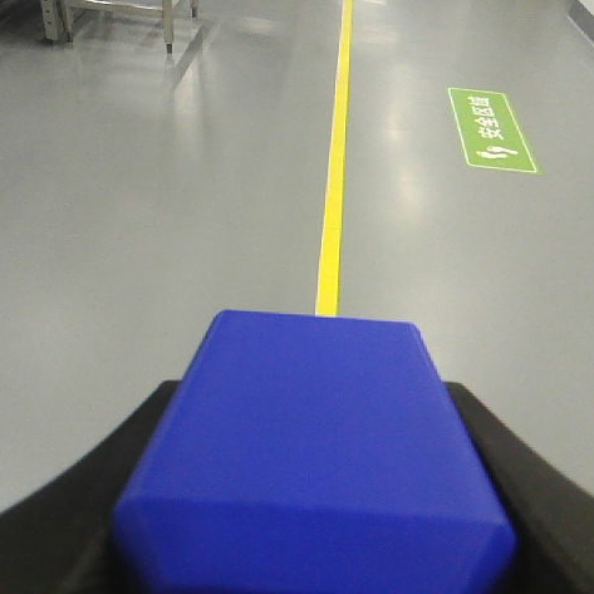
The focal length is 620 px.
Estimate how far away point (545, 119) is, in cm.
272.6
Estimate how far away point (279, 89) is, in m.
2.696
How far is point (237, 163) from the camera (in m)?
2.162
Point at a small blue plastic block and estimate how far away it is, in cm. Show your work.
Position in the image: (310, 465)
Edge pixels: (145, 452), (475, 452)
Apparent size = 475 - 145 = 330 px
Physical size ≈ 4.7 cm
Distance = focal length × physical size / apparent size = 620 × 4.7 / 330 = 8.8 cm
